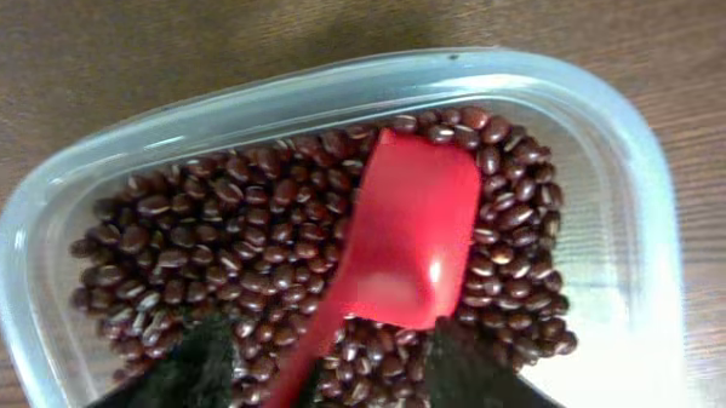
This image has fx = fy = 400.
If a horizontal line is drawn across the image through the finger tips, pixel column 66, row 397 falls below it.
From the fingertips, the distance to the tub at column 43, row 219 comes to 7.6 centimeters.
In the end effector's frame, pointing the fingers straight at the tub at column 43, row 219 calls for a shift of 7.2 centimeters left and 2.4 centimeters up.
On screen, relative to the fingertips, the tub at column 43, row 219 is higher.
